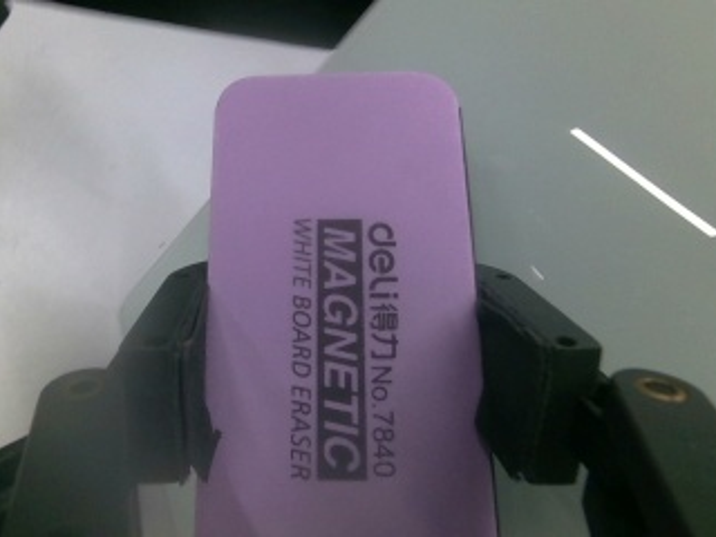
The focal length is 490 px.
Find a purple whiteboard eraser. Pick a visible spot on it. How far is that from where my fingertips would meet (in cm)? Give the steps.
Where the fingertips would meet: at (330, 296), depth ≈ 11.2 cm
Purple whiteboard eraser: at (343, 352), depth ≈ 7.7 cm
Forward = object depth - fingertip depth = 7.7 - 11.2 = -3.5 cm
Right of the fingertips ≈ -0.1 cm
Down from the fingertips ≈ 0.7 cm
Total distance = √(forward² + right² + down²) = √((-3.5)² + (-0.1)² + 0.7²) = 3.6 cm
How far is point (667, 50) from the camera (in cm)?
11.4
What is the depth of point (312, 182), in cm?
8.6
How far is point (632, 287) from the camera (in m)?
0.109
